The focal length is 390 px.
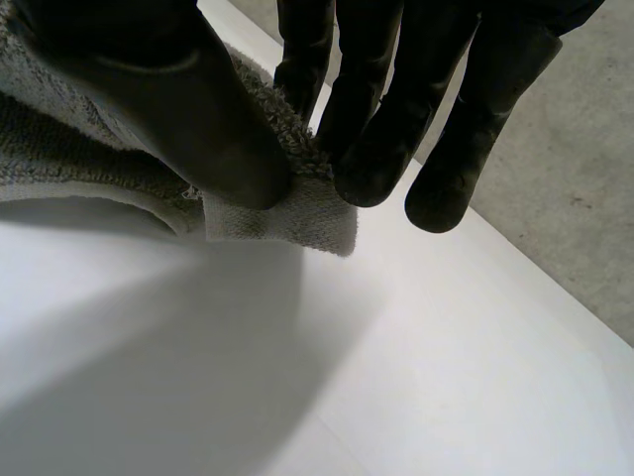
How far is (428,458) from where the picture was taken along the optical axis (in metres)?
0.187

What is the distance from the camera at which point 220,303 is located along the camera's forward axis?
0.601 feet

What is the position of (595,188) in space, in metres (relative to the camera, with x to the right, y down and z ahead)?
(0.396, -0.064, 0.542)

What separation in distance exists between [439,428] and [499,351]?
0.427ft

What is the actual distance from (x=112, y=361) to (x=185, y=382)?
0.089ft

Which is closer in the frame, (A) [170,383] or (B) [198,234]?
(A) [170,383]

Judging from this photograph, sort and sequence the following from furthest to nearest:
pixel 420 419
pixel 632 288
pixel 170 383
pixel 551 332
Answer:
pixel 632 288 → pixel 551 332 → pixel 420 419 → pixel 170 383

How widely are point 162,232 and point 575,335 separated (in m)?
0.463

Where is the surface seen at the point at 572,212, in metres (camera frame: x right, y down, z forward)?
(0.377, -0.032, 0.564)

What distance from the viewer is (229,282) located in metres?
0.197

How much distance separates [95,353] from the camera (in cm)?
13.7

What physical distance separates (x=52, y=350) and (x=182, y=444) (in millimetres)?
54

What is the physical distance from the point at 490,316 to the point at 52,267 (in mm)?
331

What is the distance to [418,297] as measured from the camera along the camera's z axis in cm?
29.4

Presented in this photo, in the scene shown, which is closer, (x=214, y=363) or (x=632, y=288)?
(x=214, y=363)

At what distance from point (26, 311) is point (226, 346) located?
2.92 inches

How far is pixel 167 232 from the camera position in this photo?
19.7 cm

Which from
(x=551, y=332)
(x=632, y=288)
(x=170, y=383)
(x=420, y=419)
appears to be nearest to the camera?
(x=170, y=383)

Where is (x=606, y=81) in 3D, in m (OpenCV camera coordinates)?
(0.388, -0.202, 0.511)

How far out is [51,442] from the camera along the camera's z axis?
111 mm

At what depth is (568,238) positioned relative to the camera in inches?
22.57

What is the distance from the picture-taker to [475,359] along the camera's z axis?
0.275 m

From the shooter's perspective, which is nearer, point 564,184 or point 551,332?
point 551,332
